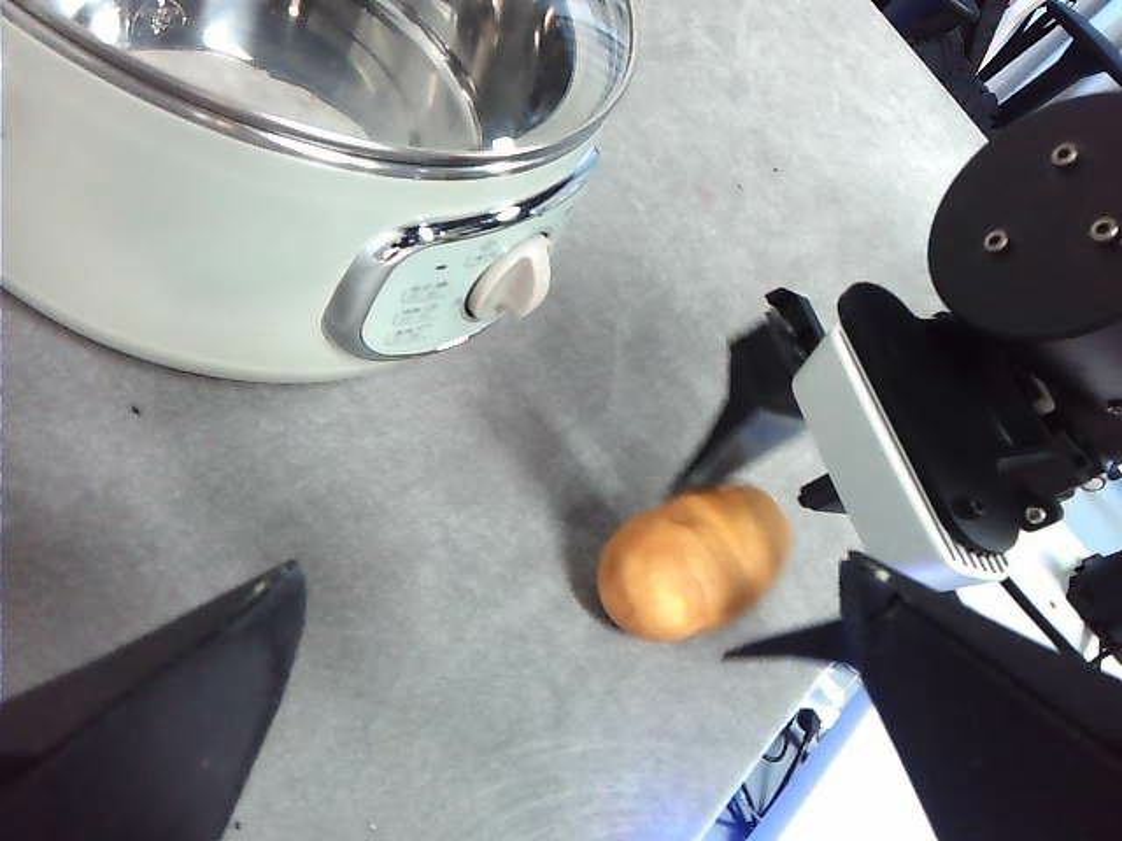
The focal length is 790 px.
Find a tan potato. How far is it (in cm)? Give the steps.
Location: (698, 556)
Opposite edges: (603, 604), (788, 520)
Apparent size = √((788 − 603)² + (604 − 520)²) = 203 px
Actual size ≈ 9.2 cm
Depth = focal length × actual size / apparent size = 790 × 9.2 / 203 = 35.8 cm
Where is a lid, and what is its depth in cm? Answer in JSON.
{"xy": [433, 83], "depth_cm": 38.3}
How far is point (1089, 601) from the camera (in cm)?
52.1
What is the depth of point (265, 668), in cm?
11.5
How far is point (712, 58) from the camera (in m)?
0.622
